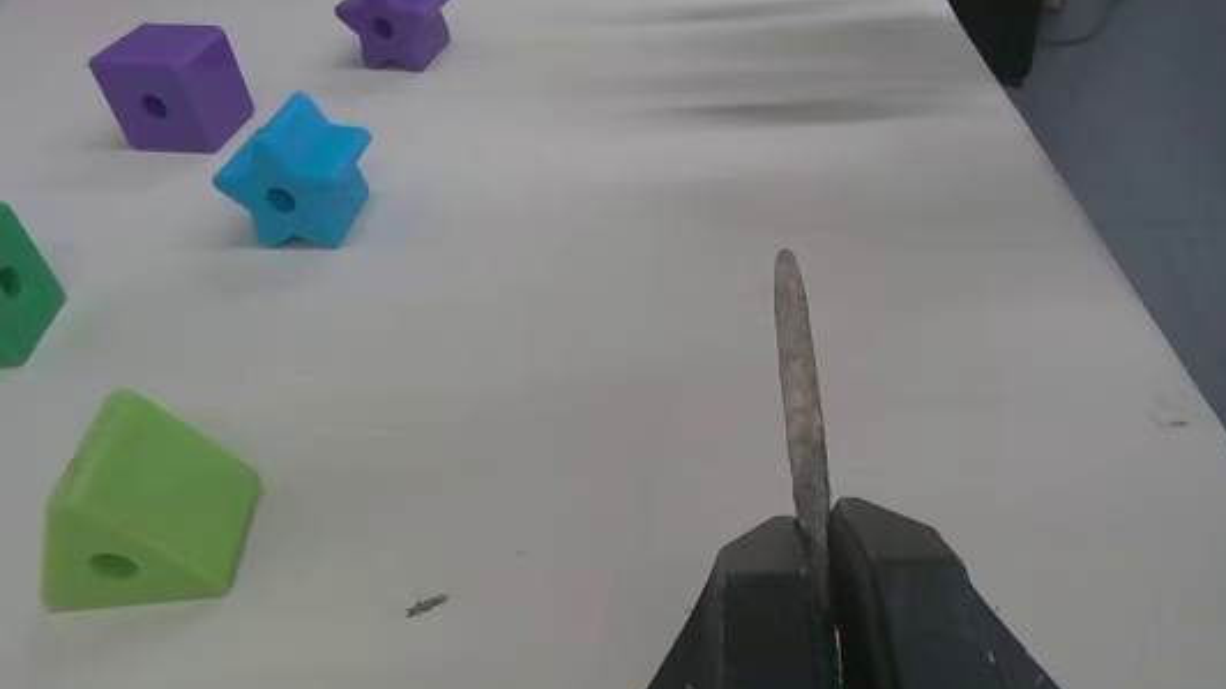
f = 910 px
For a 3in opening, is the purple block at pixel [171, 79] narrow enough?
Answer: Yes.
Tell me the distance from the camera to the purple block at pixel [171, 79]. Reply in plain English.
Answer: The distance from the camera to the purple block at pixel [171, 79] is 10.4in.
